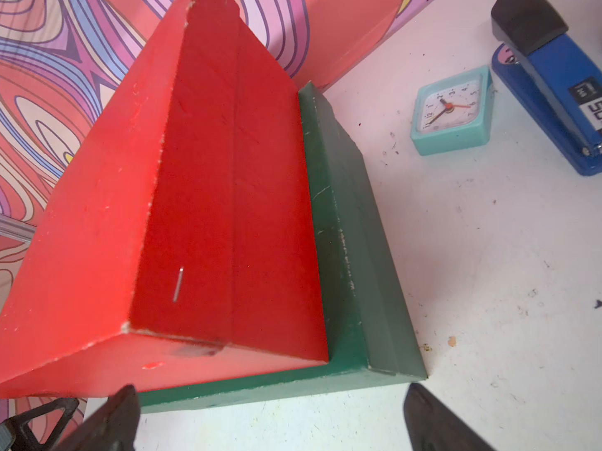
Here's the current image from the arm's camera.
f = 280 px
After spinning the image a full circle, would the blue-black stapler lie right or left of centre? right
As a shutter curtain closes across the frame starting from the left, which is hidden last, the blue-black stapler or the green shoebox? the blue-black stapler
